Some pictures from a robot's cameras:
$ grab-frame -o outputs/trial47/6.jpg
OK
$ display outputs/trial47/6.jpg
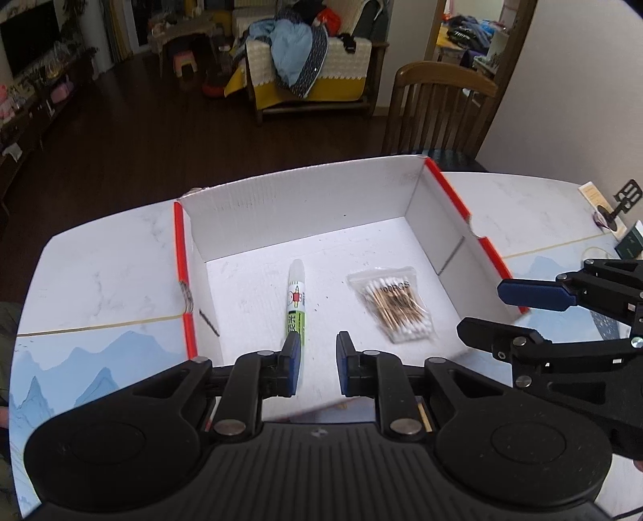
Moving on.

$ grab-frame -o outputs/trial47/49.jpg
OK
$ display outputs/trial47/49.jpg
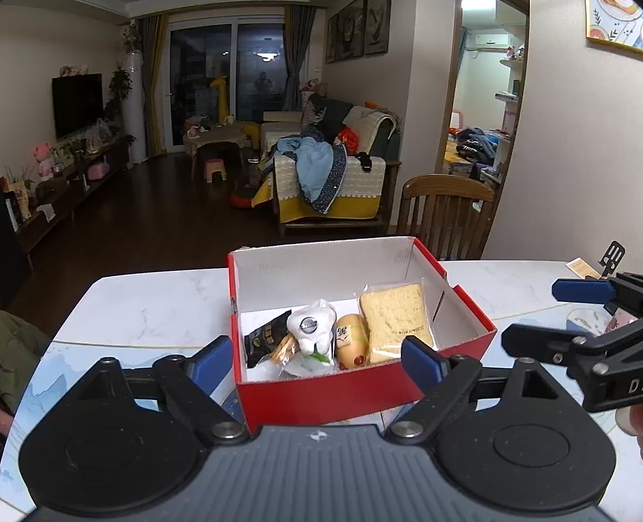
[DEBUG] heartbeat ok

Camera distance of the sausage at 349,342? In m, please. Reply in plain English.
0.361 m or so.

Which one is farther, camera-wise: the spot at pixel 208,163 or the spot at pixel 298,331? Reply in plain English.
Farther: the spot at pixel 208,163

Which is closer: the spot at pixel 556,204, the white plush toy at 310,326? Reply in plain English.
That would be the white plush toy at 310,326.

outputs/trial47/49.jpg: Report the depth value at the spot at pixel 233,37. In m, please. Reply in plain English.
It's roughly 3.503 m from the lens.

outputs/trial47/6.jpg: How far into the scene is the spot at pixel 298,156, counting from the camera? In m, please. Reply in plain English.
Estimated at 1.583 m.

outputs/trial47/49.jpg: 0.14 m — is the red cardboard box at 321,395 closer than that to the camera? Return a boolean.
False

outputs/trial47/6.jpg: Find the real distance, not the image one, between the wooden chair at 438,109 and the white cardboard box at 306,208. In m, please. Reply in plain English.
~0.919 m

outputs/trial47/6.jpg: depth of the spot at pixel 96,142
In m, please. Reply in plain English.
The depth is 1.708 m.

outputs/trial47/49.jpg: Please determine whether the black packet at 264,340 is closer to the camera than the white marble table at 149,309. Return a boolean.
True

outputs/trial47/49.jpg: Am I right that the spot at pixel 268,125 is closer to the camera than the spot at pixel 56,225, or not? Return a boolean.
False

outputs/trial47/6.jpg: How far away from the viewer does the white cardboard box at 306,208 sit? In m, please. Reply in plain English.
Maybe 0.336 m.

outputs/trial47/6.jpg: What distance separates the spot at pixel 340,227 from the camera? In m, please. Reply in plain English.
It's 0.383 m away.

